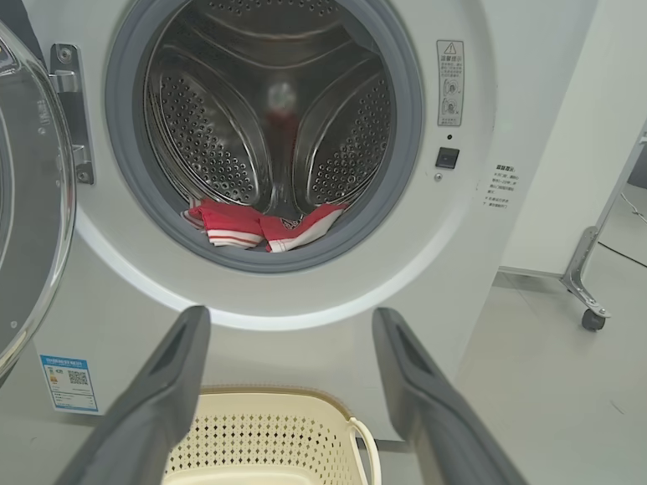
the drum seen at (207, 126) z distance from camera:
69.9 cm
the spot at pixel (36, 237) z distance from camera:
30.6 cm
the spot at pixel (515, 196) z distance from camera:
45.3 cm
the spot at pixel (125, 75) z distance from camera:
41.1 cm
